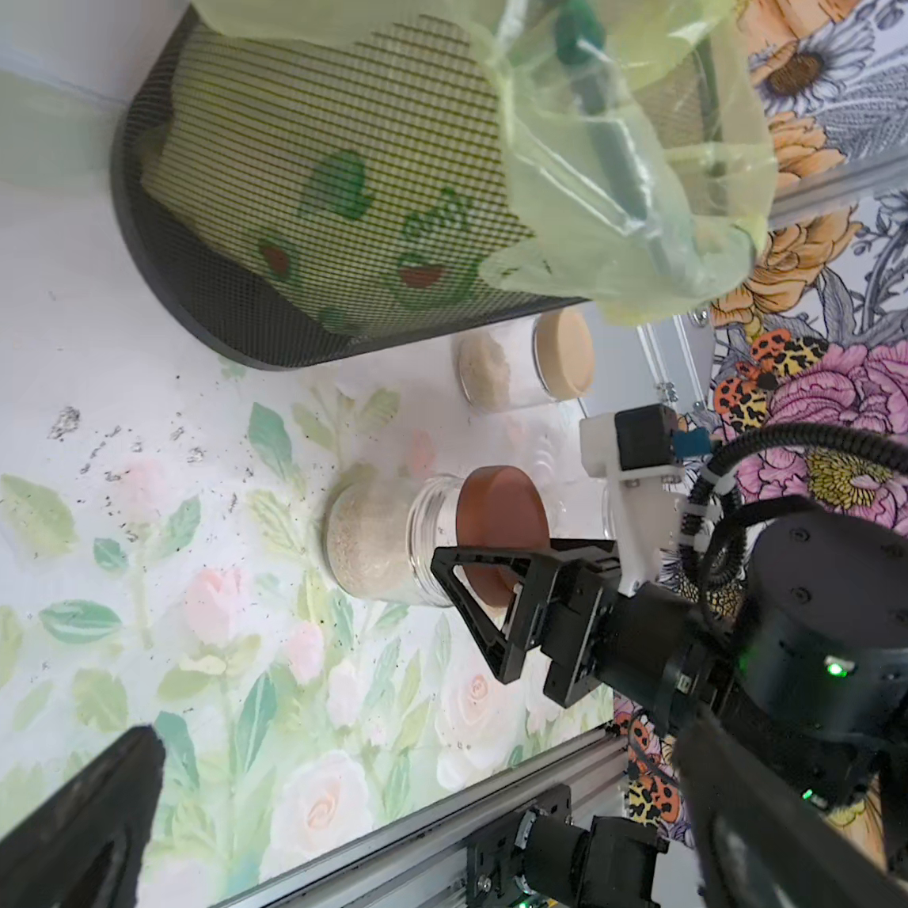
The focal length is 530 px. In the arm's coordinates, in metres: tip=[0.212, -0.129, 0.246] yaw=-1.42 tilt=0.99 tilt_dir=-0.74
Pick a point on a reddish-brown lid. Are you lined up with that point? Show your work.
Reddish-brown lid: at (499, 516)
Spot straight below the gripper: (35, 605)
Error right in the image ≈ 0.200 m
Error up in the image ≈ 0.036 m
Image right, in the arm's axes = (cos(yaw), sin(yaw)) = (cos(-1.42), sin(-1.42)) = (0.150, -0.989)
Image up, in the arm's axes = (-sin(yaw), cos(yaw)) = (0.989, 0.150)
Move = error right * image right + error up * image up = 0.200 * (0.150, -0.989) + 0.036 * (0.989, 0.150) = (0.066, -0.192) m
Goal = tip + move = (0.212, -0.129) + (0.066, -0.192) = (0.278, -0.321) m
Length of the move = sqrt(0.066^2 + (-0.192)^2) = 0.203 m
Lined up (within 0.02 m)? 0.203 >= 0.02, so no
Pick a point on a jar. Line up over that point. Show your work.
Jar: at (393, 519)
Spot straight below the gripper: (35, 605)
Error right in the image ≈ 0.170 m
Error up in the image ≈ 0.035 m
Image right, in the arm's axes = (cos(yaw), sin(yaw)) = (cos(-1.42), sin(-1.42)) = (0.150, -0.989)
Image up, in the arm's axes = (-sin(yaw), cos(yaw)) = (0.989, 0.150)
Move = error right * image right + error up * image up = 0.170 * (0.150, -0.989) + 0.035 * (0.989, 0.150) = (0.060, -0.163) m
Goal = tip + move = (0.212, -0.129) + (0.060, -0.163) = (0.272, -0.292) m
Length of the move = sqrt(0.060^2 + (-0.163)^2) = 0.174 m
Lined up to begin with (within 0.02 m)? 0.174 >= 0.02, so no
